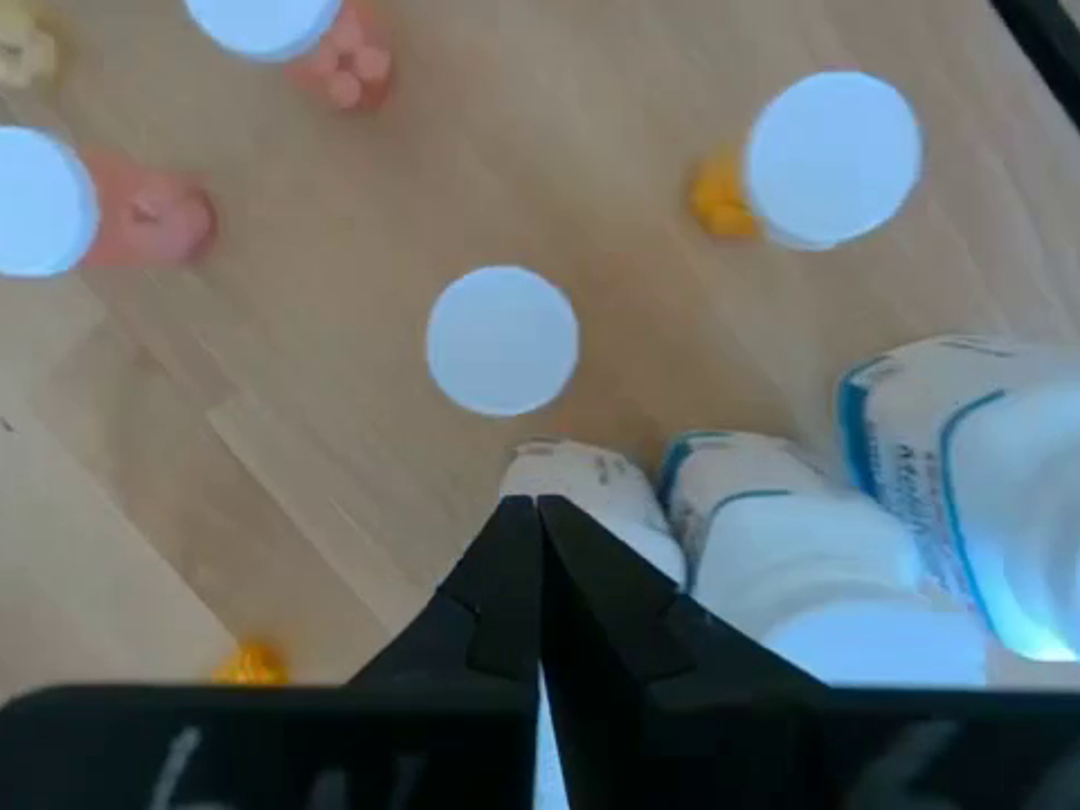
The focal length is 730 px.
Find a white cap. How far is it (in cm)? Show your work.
Position in the image: (21, 201)
Edge pixels: (21, 129), (21, 275)
Apparent size = 275 - 129 = 146 px
True size ≈ 2.6 cm
Depth = focal length * true size / apparent size = 730 * 2.6 / 146 = 13.0 cm
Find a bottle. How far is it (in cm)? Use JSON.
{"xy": [1011, 439], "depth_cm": 11.9}
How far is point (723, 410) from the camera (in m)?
0.179
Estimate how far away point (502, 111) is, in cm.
17.3
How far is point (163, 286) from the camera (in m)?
0.239
